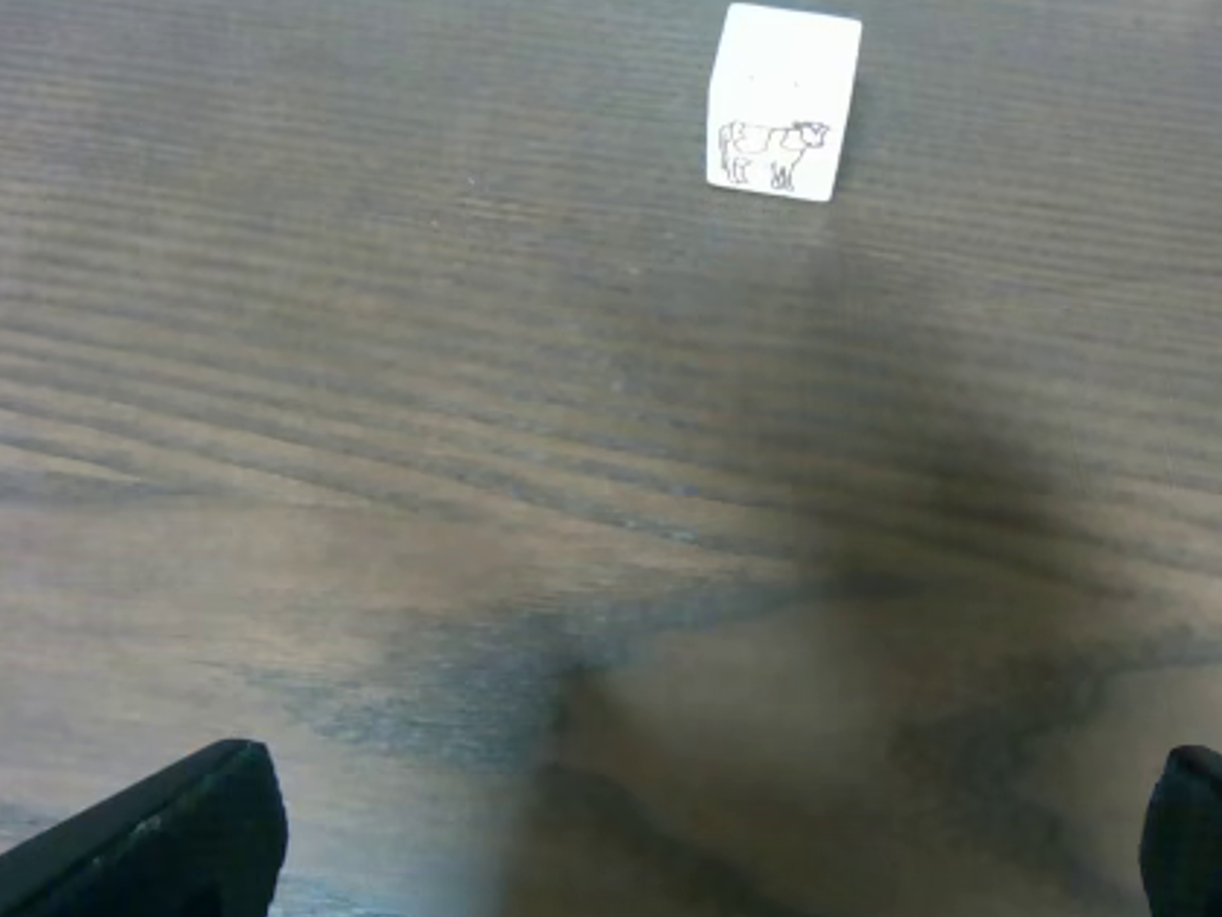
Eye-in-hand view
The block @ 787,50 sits 20.9 cm from the camera.
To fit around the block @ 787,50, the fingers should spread 3.0 cm.
